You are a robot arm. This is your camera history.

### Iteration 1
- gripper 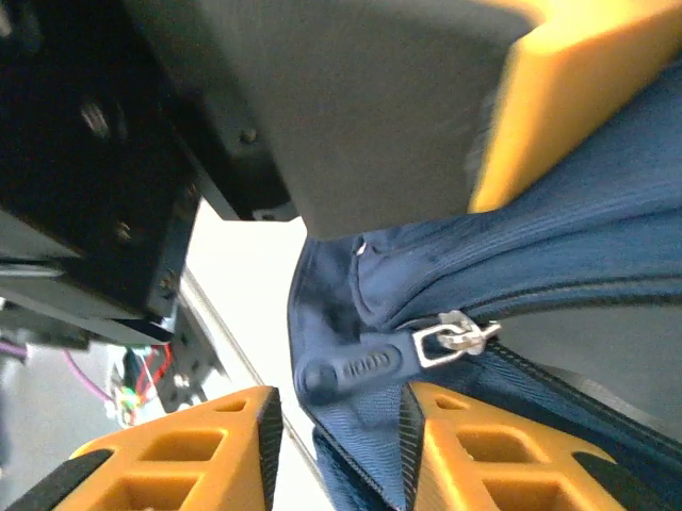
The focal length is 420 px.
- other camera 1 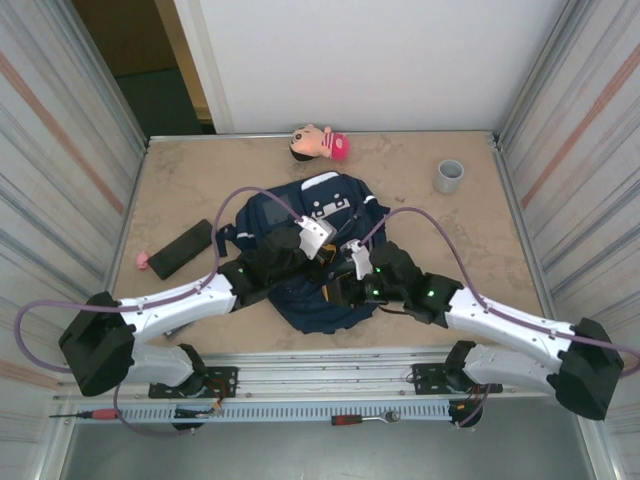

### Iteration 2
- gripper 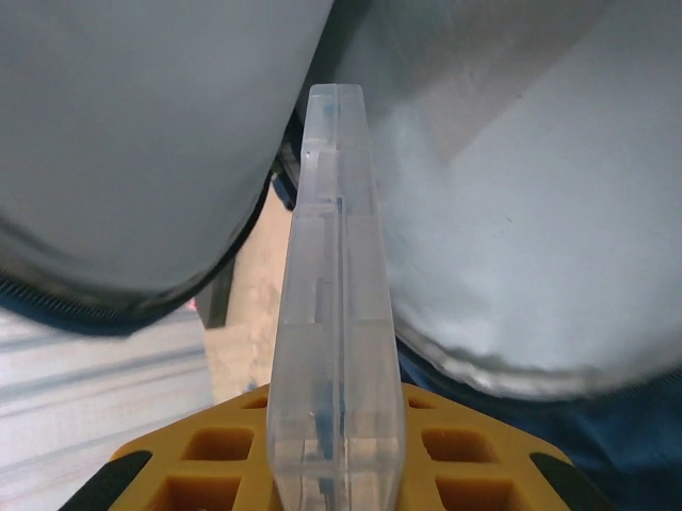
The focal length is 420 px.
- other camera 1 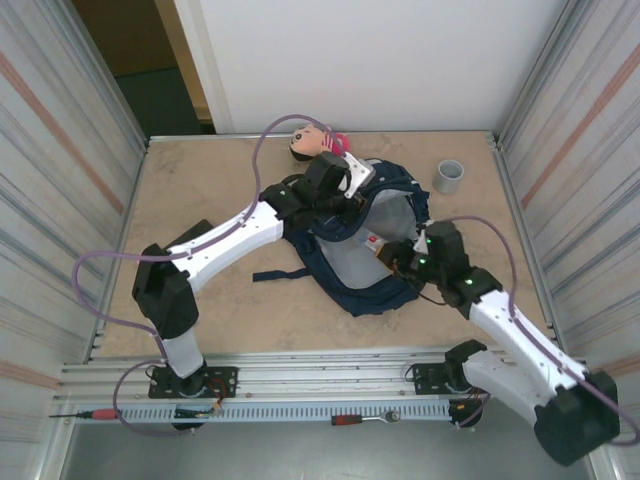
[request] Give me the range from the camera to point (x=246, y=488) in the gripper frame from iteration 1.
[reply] 0.067 m
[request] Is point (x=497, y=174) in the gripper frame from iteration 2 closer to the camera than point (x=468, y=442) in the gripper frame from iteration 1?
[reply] nope
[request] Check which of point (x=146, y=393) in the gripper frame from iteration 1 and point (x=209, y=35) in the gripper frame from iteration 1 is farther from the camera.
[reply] point (x=146, y=393) in the gripper frame from iteration 1
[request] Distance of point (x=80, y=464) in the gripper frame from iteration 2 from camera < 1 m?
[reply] yep
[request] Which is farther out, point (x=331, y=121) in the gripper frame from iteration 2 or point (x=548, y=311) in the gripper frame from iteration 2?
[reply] point (x=548, y=311) in the gripper frame from iteration 2
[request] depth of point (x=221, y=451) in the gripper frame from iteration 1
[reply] 0.063 m
